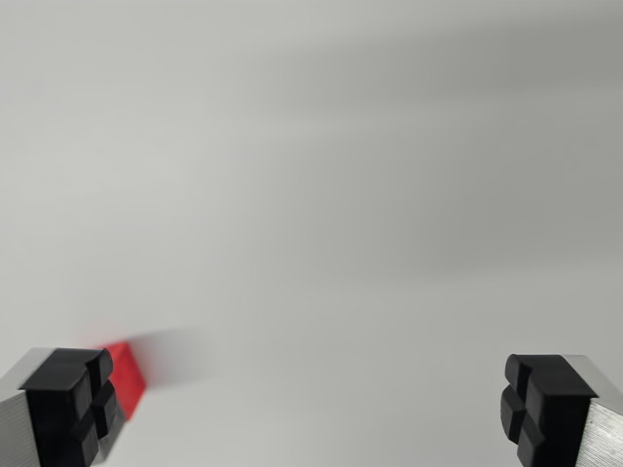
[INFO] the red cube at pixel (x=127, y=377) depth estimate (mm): 451
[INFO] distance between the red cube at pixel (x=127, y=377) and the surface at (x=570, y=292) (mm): 423
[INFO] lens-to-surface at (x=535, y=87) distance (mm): 425
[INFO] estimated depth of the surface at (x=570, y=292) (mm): 476
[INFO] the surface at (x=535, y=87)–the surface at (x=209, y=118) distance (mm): 280
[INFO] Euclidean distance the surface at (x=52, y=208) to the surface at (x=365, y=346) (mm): 314
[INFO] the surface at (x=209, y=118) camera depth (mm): 422
